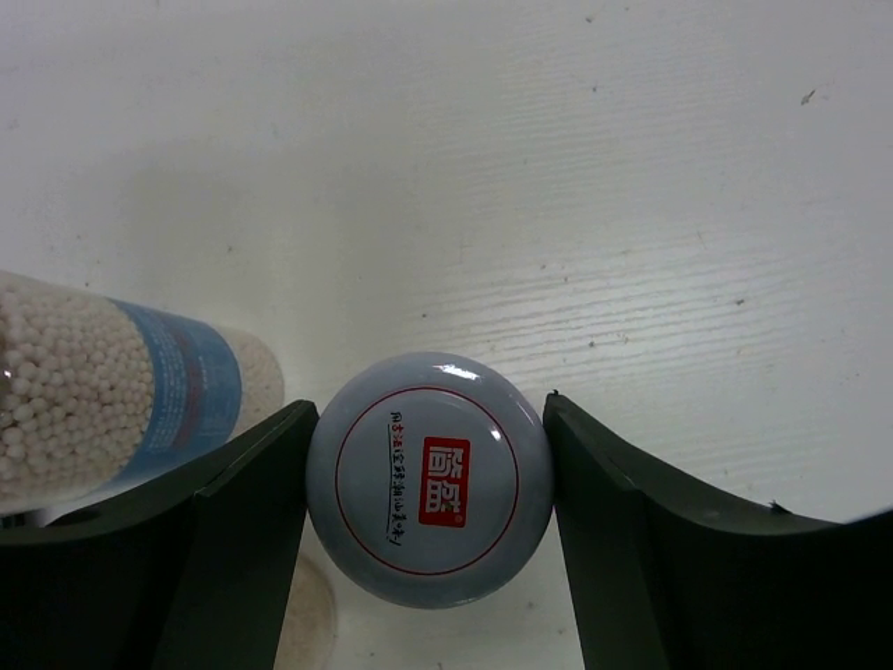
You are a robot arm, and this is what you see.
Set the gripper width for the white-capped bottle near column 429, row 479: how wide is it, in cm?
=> 5.7 cm
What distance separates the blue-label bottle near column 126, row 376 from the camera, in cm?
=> 13.9 cm
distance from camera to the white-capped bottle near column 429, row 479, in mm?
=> 123 mm
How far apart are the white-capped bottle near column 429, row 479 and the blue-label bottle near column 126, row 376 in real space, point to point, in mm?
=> 82 mm
